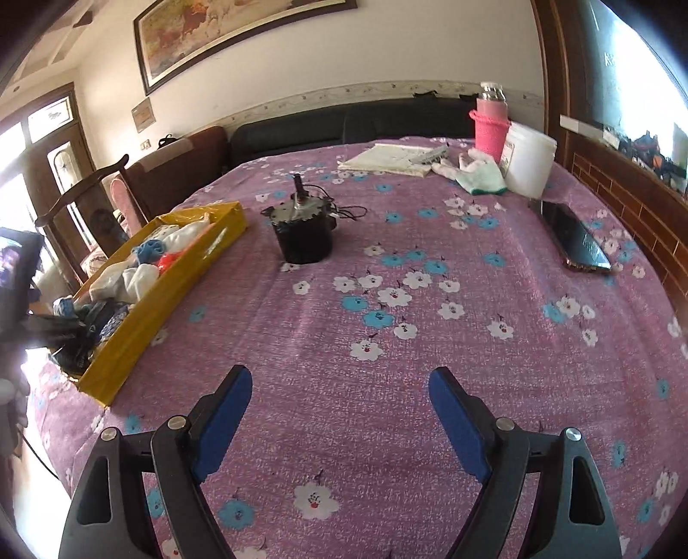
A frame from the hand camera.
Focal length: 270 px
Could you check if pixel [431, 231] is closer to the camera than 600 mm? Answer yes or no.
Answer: yes
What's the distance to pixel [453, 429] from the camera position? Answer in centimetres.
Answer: about 7.9 cm
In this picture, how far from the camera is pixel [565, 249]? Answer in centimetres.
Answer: about 21.3 cm
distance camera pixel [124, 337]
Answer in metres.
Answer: about 0.186 m
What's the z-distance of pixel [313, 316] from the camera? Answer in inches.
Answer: about 8.4 in
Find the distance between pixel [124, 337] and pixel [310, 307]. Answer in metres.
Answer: about 0.185 m
